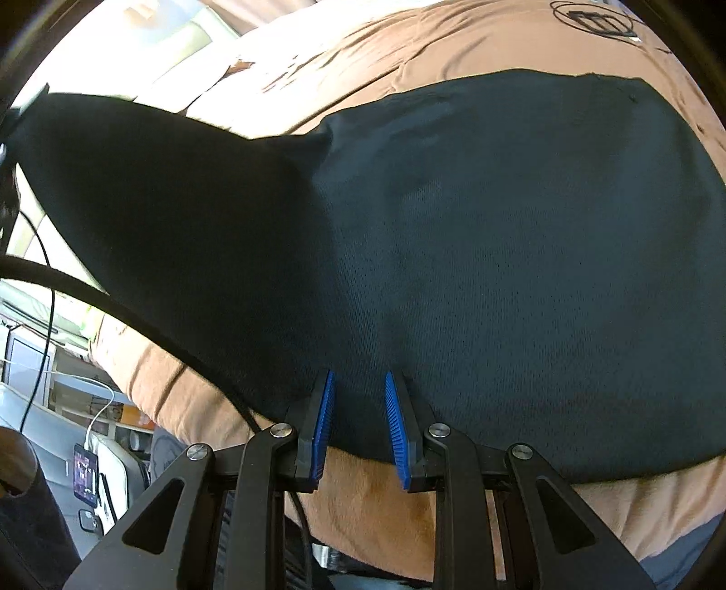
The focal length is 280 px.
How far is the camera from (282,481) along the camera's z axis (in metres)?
0.062

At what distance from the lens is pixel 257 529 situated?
0.133 feet

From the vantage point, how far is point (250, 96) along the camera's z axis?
2.391 feet

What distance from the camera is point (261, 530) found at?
41 millimetres

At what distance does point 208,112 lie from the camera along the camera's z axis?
0.740 meters

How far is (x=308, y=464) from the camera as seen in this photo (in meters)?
0.065

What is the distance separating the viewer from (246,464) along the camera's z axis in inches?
2.32

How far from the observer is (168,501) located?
0.046 metres

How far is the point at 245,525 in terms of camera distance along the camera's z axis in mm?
41
